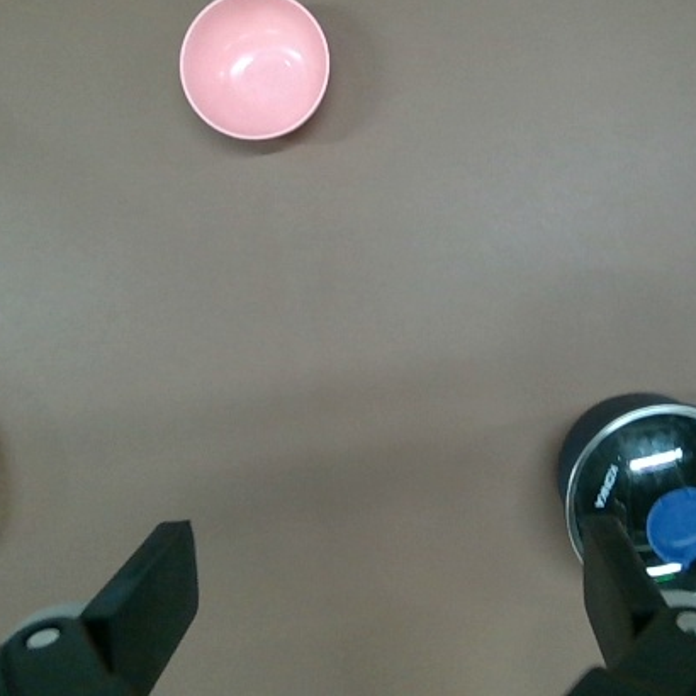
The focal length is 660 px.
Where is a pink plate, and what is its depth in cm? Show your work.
Location: (253, 51)
Edges: (180, 64), (328, 64)
Span in pixels = 328 - 180 = 148 px
True span: about 13.8 cm
Distance = focal length * true span / span in pixels = 660 * 13.8 / 148 = 61.5 cm
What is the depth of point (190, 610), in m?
0.144
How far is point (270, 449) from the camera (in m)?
0.643
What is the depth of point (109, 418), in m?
0.648
